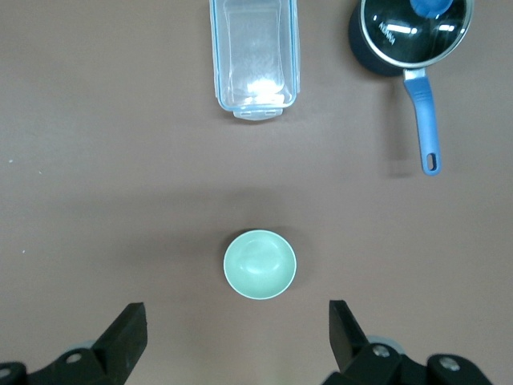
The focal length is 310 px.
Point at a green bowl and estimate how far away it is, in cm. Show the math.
Pixel: (259, 258)
Opposite edges: (235, 239), (284, 289)
Span in the image = √((284 − 235)² + (289 − 239)²) = 70 px
Real span ≈ 13.2 cm
Depth = focal length × real span / span in the image = 310 × 13.2 / 70 = 58.5 cm
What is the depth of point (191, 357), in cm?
65.4
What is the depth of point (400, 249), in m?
0.612
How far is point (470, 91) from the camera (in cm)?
56.4
